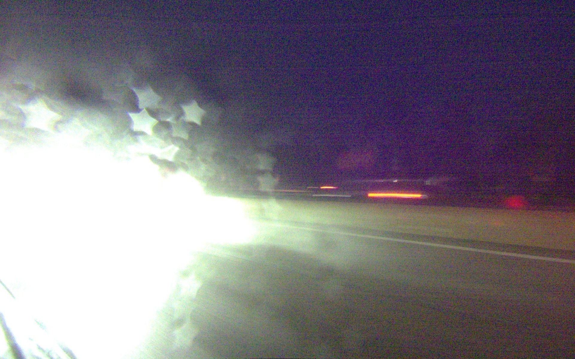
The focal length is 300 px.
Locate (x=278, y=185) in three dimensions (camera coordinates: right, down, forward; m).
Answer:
(-1.23, 1.60, 71.78)

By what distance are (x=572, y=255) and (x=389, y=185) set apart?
11470mm

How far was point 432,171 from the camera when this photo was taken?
15896mm

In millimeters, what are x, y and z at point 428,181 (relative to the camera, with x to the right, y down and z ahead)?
(7765, 175, 15955)

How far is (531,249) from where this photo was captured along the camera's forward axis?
21.1ft

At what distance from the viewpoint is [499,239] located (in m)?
7.05

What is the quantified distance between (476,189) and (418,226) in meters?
21.0

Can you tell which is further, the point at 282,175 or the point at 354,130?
the point at 282,175

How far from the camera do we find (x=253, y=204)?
13.2 metres

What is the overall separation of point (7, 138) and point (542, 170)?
147ft

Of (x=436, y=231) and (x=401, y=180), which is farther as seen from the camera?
(x=401, y=180)

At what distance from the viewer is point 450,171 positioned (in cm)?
2576

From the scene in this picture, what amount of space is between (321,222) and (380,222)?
86.2 inches

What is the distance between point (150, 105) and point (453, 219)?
8.33 metres

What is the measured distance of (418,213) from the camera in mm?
8429

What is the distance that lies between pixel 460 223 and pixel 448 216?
1.07ft

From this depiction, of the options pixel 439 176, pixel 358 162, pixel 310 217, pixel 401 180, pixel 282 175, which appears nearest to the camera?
pixel 310 217

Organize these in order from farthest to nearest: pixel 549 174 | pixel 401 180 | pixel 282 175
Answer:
pixel 282 175
pixel 549 174
pixel 401 180

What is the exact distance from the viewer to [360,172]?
37.9 feet

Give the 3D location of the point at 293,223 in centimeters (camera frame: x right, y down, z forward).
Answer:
(41, 164, 1131)

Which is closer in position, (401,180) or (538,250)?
(538,250)

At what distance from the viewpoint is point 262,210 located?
12.7 meters

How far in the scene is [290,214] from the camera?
11608mm
